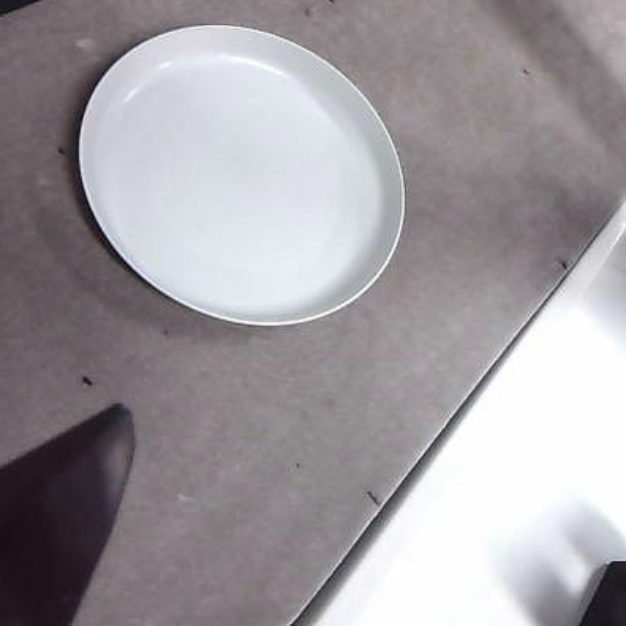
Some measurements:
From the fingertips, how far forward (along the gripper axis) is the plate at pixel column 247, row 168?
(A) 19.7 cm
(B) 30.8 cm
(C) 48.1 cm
B
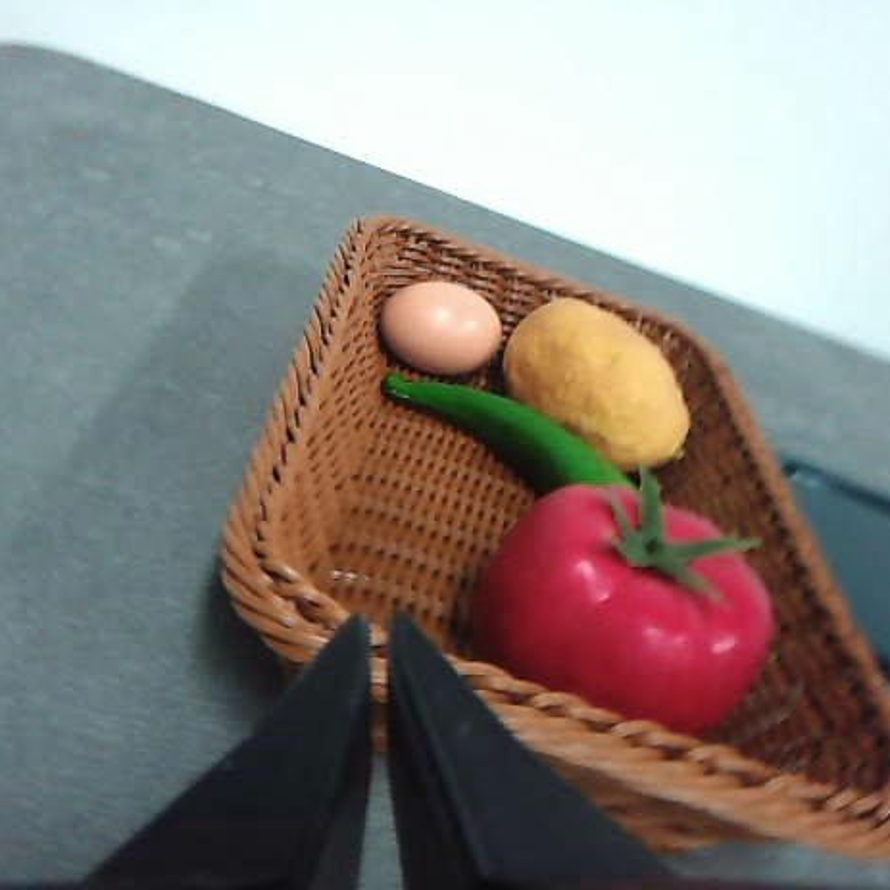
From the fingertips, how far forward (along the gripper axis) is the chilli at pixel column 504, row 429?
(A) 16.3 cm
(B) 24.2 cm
B
